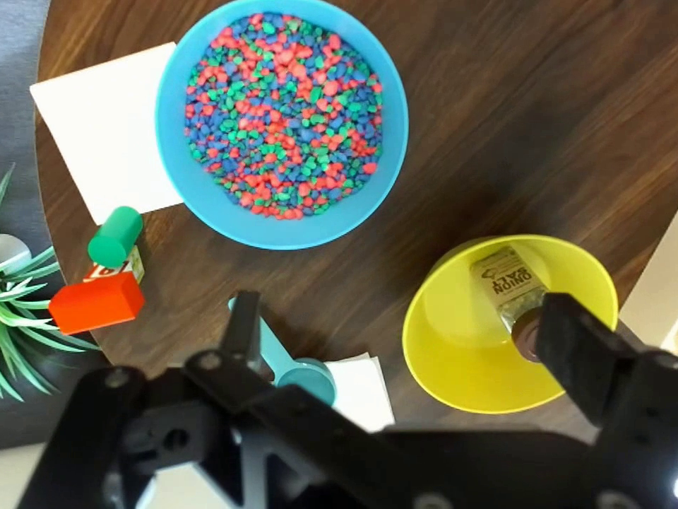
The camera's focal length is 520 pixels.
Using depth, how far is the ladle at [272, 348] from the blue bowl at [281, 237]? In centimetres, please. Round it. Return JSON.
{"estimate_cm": 13}
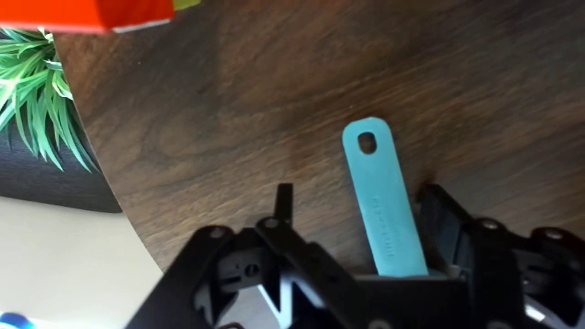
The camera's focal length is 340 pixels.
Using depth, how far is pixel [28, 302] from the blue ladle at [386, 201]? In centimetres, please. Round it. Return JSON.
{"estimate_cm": 84}
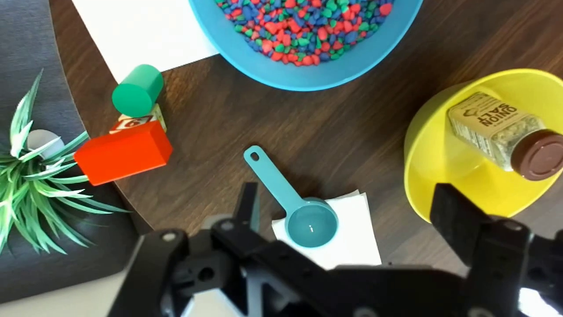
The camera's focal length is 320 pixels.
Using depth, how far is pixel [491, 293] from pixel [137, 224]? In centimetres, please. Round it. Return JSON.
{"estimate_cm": 123}
